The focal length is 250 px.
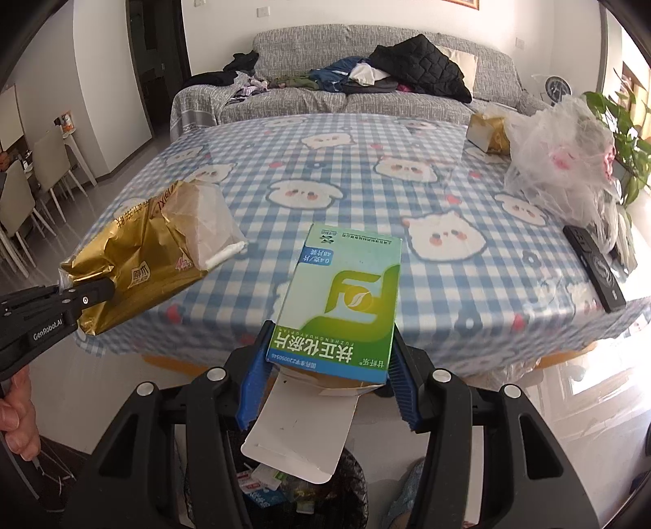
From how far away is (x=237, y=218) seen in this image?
298 mm

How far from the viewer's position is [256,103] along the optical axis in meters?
0.973

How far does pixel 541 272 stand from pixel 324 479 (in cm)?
30.9

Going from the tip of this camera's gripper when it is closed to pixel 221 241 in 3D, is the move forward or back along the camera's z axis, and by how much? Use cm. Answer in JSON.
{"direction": "forward", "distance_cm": 2.2}

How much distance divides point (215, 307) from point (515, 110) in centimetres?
208.1

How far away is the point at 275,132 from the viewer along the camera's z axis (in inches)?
20.00

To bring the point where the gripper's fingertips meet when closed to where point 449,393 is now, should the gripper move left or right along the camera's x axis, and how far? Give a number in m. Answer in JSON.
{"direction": "right", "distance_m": 0.036}

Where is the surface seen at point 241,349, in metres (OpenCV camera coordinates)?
(-0.035, 0.033, 0.090)

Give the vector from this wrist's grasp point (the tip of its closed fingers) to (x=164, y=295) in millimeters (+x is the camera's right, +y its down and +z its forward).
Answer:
(-116, -16, 14)

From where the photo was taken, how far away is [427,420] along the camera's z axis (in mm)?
61

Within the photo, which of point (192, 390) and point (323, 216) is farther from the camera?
point (323, 216)

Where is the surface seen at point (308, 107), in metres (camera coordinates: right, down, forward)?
(-0.106, -0.716, 0.977)

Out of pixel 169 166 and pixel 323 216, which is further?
pixel 169 166

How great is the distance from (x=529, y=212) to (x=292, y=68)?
5.323ft

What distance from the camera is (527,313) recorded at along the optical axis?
0.195 m

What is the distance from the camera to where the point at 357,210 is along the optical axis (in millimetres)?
299

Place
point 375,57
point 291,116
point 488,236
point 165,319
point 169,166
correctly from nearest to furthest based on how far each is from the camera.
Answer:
point 165,319
point 488,236
point 169,166
point 291,116
point 375,57

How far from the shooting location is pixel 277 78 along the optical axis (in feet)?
4.128

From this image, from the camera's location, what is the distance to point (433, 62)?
92.3 centimetres

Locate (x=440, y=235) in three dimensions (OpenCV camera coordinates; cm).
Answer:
(12.5, -3.4, 26.8)

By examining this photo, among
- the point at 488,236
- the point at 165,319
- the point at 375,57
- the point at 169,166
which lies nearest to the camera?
the point at 165,319

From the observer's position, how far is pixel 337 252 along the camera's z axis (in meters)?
0.117

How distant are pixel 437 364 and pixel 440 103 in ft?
3.908

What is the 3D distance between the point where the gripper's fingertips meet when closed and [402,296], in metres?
0.108

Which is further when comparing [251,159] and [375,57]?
[375,57]

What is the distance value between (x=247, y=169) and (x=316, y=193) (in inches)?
6.03

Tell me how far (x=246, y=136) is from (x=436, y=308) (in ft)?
1.762
